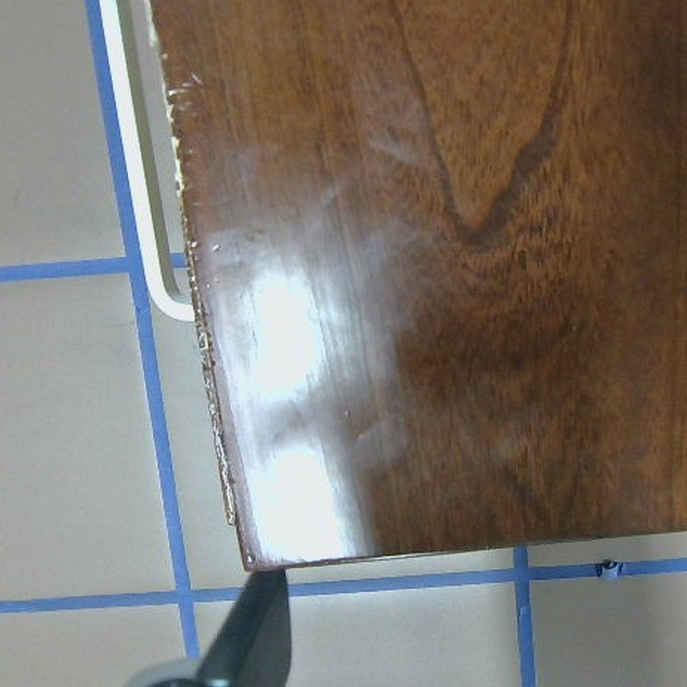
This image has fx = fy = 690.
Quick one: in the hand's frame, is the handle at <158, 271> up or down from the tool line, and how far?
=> Move the gripper 0.068 metres up.
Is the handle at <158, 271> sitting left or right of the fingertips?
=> From what I can see, left.
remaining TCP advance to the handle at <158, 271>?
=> Roughly 0.145 metres.
